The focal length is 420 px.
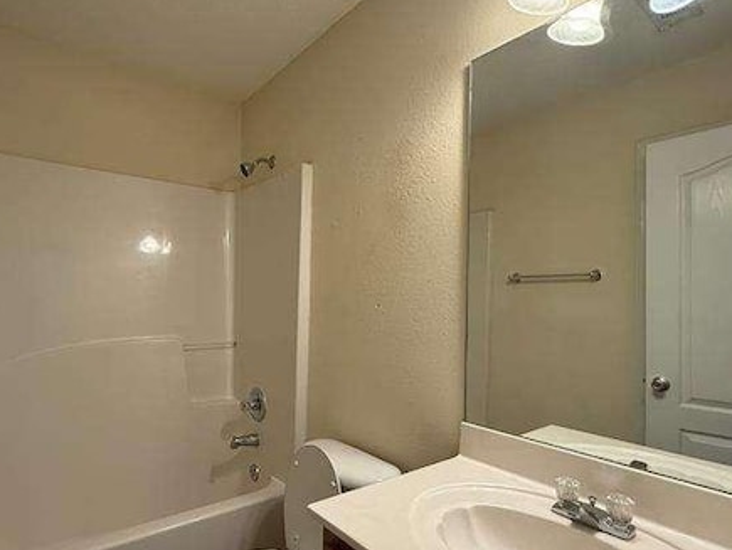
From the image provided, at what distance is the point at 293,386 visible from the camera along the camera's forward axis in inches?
69.0

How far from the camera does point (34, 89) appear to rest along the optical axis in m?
1.83

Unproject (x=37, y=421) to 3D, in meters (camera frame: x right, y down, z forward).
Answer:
(-1.43, 0.64, 1.69)

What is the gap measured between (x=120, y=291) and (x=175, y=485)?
3.26 ft

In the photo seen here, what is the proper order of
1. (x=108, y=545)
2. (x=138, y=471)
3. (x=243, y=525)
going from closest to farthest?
(x=108, y=545) < (x=243, y=525) < (x=138, y=471)

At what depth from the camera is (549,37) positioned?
1.10 metres

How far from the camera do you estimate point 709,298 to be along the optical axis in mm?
843

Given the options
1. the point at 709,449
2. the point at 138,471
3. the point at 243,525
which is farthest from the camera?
the point at 138,471

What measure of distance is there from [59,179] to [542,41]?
1.97 metres

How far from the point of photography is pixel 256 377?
81.1 inches

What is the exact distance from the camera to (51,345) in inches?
69.4

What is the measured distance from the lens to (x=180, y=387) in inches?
81.0

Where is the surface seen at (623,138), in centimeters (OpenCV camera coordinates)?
(57, -30, 100)

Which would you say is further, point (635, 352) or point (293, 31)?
point (293, 31)

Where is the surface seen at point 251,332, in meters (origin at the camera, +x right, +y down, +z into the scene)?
(-0.60, 0.31, 2.13)

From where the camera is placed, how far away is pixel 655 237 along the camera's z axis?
0.93 m

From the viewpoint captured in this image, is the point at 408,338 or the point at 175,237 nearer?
the point at 408,338

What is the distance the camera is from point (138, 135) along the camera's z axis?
6.92 ft

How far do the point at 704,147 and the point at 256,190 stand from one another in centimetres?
179

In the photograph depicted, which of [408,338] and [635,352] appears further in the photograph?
[408,338]

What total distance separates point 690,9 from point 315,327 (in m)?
1.40

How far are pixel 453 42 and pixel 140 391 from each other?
1950mm

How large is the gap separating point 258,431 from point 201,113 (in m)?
1.72
